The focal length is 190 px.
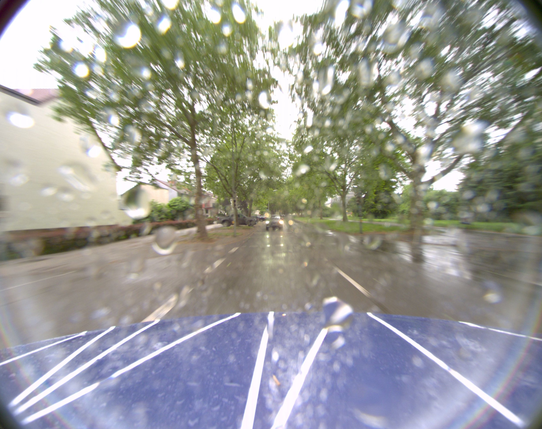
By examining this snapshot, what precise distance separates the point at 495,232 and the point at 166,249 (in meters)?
20.4

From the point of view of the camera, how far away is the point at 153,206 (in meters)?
24.9

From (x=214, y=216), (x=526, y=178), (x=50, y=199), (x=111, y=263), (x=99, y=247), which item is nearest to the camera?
(x=111, y=263)

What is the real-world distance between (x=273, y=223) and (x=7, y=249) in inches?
675

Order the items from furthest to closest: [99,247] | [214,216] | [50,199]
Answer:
[214,216]
[50,199]
[99,247]

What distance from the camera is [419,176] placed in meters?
12.1

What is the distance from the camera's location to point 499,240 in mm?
10108

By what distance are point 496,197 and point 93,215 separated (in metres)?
41.1

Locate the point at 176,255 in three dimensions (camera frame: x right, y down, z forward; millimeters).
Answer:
(-4553, 1849, 9041)

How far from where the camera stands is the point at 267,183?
31.3 metres

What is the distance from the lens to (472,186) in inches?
902

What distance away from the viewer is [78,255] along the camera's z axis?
382 inches

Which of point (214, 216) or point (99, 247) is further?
point (214, 216)

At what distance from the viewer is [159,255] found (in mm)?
9232

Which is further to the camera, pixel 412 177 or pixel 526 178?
pixel 526 178

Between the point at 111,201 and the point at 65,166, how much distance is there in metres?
5.28

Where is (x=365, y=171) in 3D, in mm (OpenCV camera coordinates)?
(11291, -5433, 22996)

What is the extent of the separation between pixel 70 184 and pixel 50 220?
3.38 meters

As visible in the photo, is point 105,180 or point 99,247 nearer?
point 99,247

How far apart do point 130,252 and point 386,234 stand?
1592cm

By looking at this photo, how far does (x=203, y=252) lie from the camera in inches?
383

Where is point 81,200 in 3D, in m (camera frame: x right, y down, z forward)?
(-16.77, -1.42, 16.77)

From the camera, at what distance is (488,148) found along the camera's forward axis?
16085 millimetres
